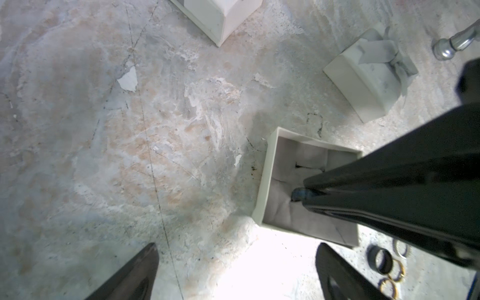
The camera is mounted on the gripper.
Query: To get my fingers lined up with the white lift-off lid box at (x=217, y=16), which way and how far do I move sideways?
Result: 16 millimetres left
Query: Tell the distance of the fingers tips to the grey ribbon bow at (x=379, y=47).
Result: ~220 millimetres
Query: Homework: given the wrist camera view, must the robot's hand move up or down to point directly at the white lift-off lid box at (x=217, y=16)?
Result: up
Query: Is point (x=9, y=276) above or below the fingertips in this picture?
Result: below
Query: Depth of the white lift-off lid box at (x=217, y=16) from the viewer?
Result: ~137 millimetres
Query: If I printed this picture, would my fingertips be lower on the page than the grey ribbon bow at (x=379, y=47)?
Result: yes
